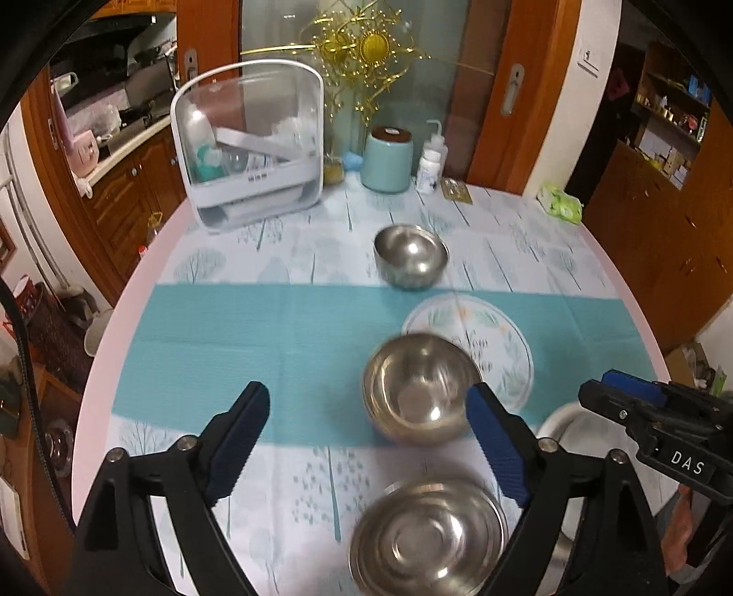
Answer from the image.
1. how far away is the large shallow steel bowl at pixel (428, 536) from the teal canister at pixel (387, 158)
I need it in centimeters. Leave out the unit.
62.7
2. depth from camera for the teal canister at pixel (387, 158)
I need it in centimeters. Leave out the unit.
52.3
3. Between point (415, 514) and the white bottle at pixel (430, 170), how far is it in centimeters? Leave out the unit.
62.0
